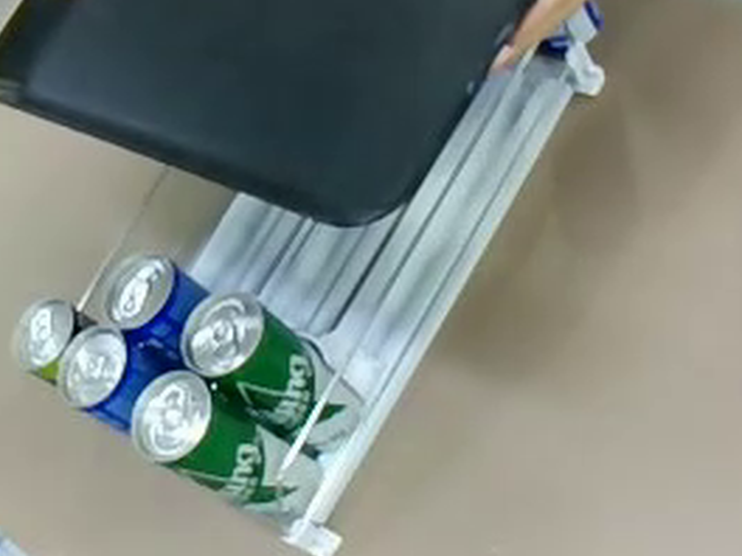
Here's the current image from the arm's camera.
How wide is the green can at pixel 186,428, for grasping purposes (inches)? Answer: ~1.8 in
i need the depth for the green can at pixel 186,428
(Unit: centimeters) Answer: ~54.0 cm
